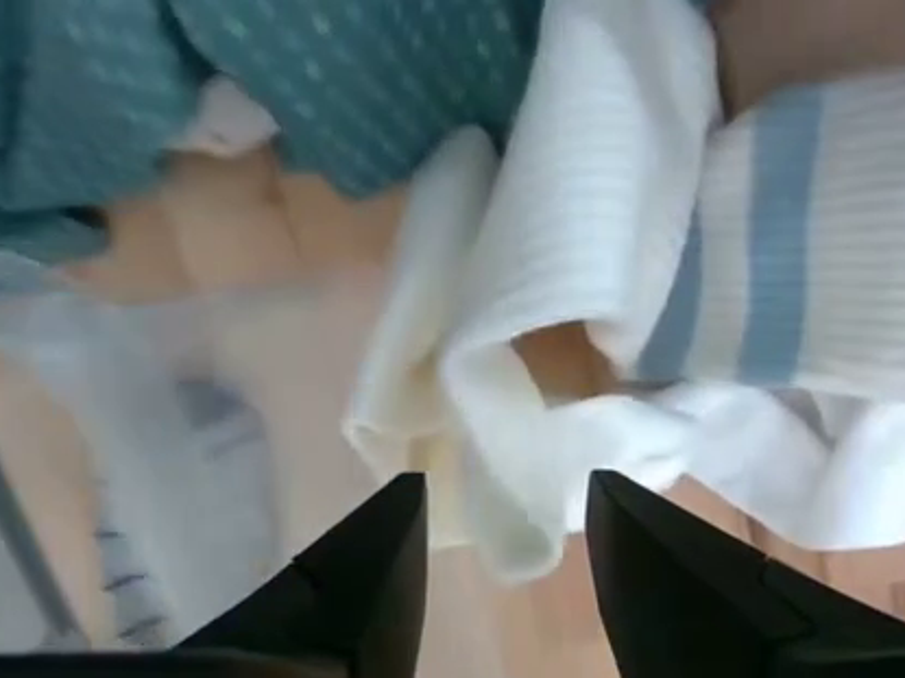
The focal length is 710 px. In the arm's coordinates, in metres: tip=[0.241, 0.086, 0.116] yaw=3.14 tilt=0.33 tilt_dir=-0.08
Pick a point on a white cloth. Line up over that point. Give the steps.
White cloth: pixel (718, 284)
Spot straight below the gripper: (620, 329)
Gap right in the image: about 0.026 m
Gap up in the image: about 0.021 m
Image right, in the arm's axes = (cos(yaw), sin(yaw)) = (cos(3.14), sin(3.14)) = (-1.000, 0.002)
Image up, in the arm's axes = (-sin(yaw), cos(yaw)) = (-0.002, -1.000)
Move = gap right * image right + gap up * image up = 0.026 * (-1.000, 0.002) + 0.021 * (-0.002, -1.000) = (-0.026, -0.021) m
Target = tip + move = (0.241, 0.086) + (-0.026, -0.021) = (0.215, 0.065) m
Distance to move = sqrt((-0.026)^2 + (-0.021)^2) = 0.033 m
Lined up already (within 0.02 m)? 0.033 >= 0.02, so no
